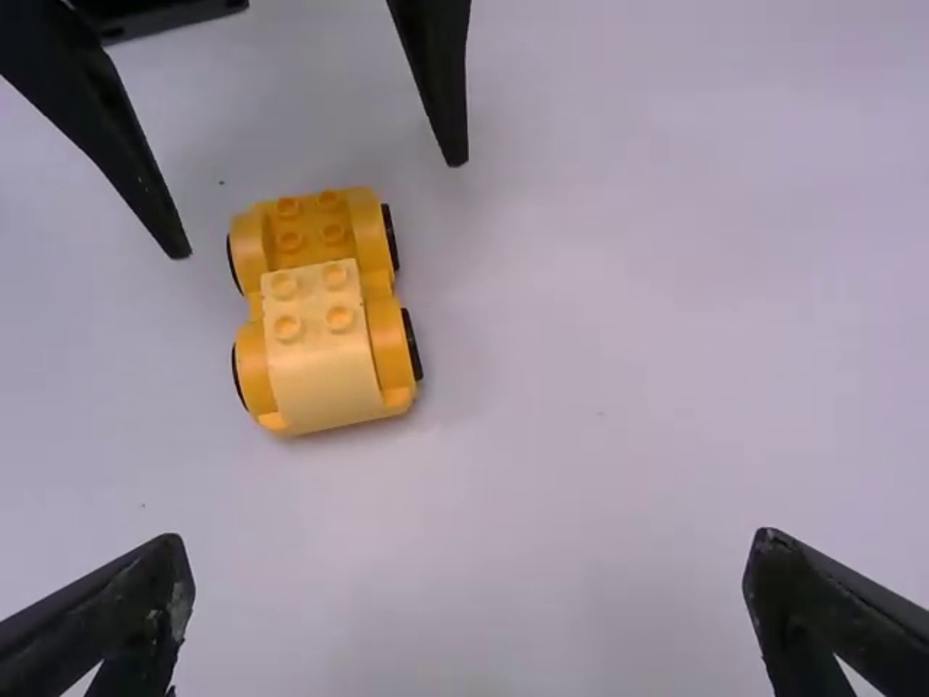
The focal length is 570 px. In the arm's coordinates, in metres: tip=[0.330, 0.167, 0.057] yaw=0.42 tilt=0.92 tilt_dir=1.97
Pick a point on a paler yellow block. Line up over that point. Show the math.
Paler yellow block: pixel (324, 355)
Going straight down, the gripper lands at: (465, 601)
Offset right in the picture ≈ -0.043 m
Offset up in the picture ≈ 0.067 m
Picture right, in the arm's axes = (cos(yaw), sin(yaw)) = (cos(0.42), sin(0.42)) = (0.913, 0.408)
Picture up, in the arm's axes = (-sin(yaw), cos(yaw)) = (-0.408, 0.913)
Move = offset right × picture right + offset up × picture up = -0.043 × (0.913, 0.408) + 0.067 × (-0.408, 0.913) = (-0.067, 0.044) m
Target = tip + move = (0.330, 0.167) + (-0.067, 0.044) = (0.263, 0.211) m
Distance to move = √((-0.067)² + 0.044²) = 0.080 m
Lined up before the move (within 0.02 m)? 0.080 ≥ 0.02, so no
